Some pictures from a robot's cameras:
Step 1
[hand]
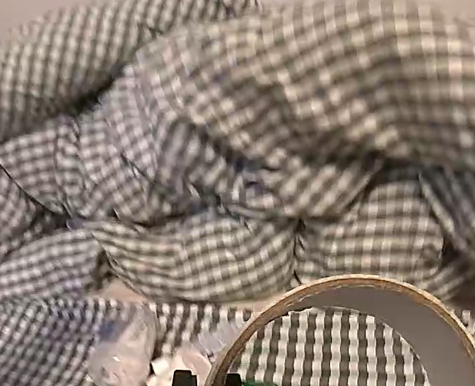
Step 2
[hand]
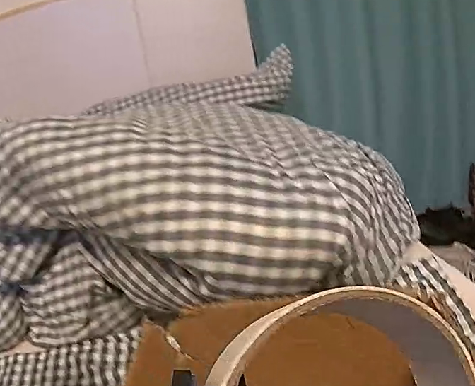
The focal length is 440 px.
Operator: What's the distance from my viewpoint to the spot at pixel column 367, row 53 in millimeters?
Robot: 1479
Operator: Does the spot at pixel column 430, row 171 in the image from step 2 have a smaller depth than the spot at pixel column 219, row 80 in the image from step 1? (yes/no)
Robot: No.
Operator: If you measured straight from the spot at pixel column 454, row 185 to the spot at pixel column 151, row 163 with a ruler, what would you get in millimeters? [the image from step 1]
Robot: 306
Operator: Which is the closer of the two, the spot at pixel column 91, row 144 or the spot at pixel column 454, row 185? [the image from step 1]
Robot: spot at pixel column 454, row 185
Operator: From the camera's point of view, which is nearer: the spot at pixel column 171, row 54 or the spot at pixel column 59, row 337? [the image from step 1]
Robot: spot at pixel column 171, row 54
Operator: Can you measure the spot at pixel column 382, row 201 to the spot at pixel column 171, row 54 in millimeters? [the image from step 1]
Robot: 262
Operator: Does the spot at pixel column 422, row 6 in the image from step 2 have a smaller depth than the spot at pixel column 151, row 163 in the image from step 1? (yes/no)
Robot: No.
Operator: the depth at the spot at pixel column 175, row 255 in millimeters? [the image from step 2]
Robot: 394
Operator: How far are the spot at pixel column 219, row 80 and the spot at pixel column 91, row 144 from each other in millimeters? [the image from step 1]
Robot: 218
